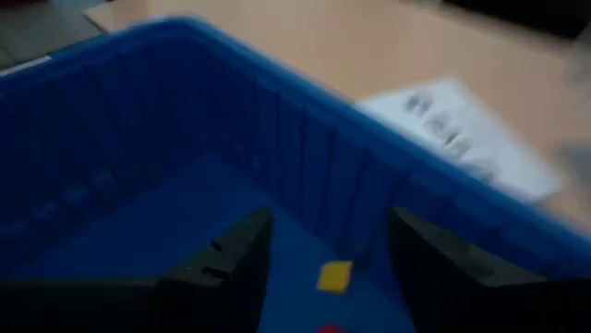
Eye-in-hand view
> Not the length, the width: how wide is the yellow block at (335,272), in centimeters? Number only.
3.4
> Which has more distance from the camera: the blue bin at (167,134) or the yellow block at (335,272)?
blue bin
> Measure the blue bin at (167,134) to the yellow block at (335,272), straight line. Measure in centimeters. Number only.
27.9
